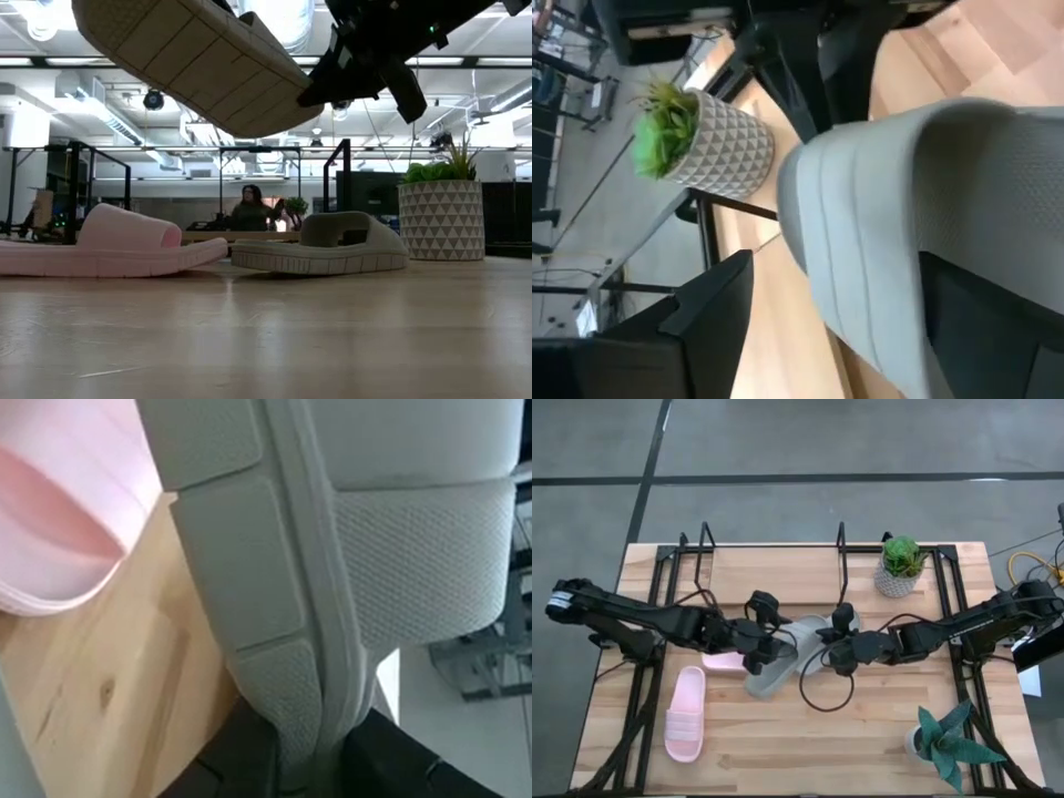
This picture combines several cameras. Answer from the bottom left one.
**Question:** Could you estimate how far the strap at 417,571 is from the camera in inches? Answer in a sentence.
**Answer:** The strap at 417,571 has a depth from the camera of 3 in.

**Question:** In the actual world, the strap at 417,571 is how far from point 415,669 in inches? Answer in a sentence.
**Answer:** Between the strap at 417,571 and point 415,669, the distance is 116 in.

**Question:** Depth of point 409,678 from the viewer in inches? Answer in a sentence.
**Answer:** In this image, the depth of point 409,678 is roughly 110 in.

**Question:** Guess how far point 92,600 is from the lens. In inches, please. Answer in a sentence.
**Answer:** The estimated depth of point 92,600 from the camera is 12 in.

